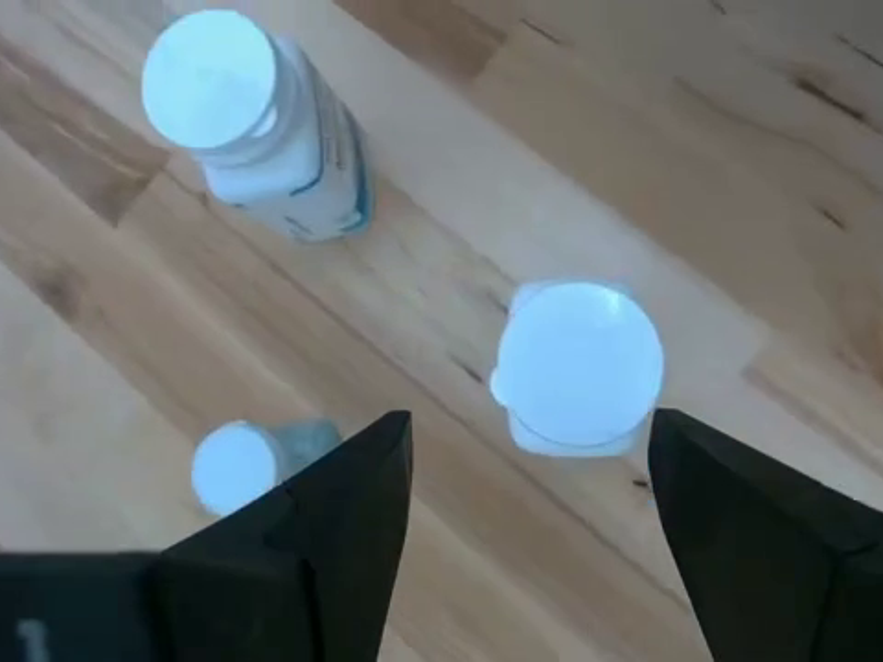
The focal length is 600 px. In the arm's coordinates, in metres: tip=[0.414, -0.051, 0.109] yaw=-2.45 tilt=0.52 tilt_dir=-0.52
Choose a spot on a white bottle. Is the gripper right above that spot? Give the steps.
White bottle: pixel (578, 361)
Where the gripper would land: (551, 432)
Gap right in the image ≈ 0.006 m
Gap up in the image ≈ 0.017 m
Image right, in the arm's axes = (cos(yaw), sin(yaw)) = (cos(-2.45), sin(-2.45)) = (-0.770, -0.638)
Image up, in the arm's axes = (-sin(yaw), cos(yaw)) = (0.638, -0.770)
Move = gap right × image right + gap up × image up = 0.006 × (-0.770, -0.638) + 0.017 × (0.638, -0.770) = (0.006, -0.017) m
Target = tip + move = (0.414, -0.051) + (0.006, -0.017) = (0.420, -0.068) m
Length of the move = √(0.006² + (-0.017)²) = 0.018 m
Lined up (within 0.02 m)? 0.018 < 0.02, so yes
